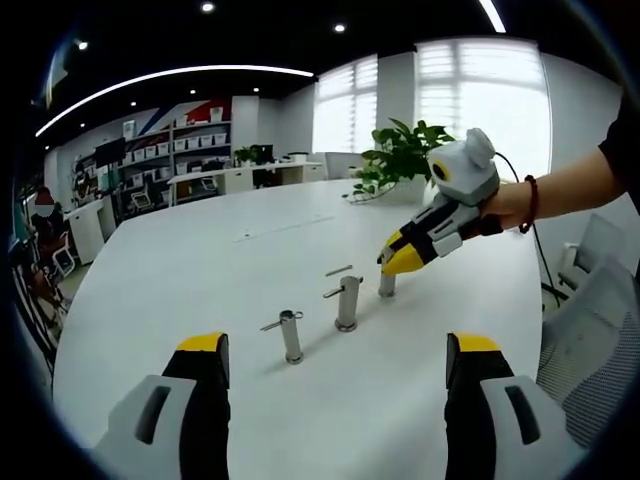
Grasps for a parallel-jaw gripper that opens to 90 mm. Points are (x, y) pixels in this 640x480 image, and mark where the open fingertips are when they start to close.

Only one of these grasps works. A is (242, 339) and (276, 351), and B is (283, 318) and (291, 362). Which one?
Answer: B

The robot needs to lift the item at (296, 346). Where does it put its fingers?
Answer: [[275, 329], [310, 339]]

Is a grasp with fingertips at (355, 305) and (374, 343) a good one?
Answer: No

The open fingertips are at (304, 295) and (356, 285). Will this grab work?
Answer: No

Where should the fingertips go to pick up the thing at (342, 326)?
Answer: [[320, 300], [372, 309]]

